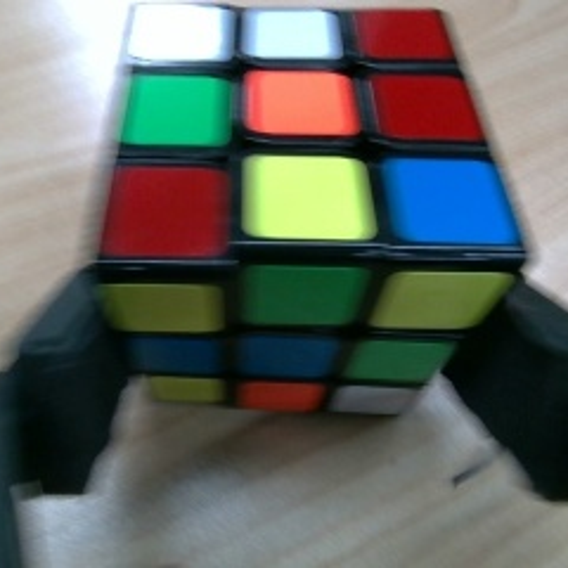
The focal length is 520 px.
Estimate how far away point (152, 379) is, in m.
0.09
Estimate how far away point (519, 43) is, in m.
0.18
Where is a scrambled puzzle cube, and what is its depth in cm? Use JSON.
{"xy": [311, 249], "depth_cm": 6.1}
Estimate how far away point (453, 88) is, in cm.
7.5
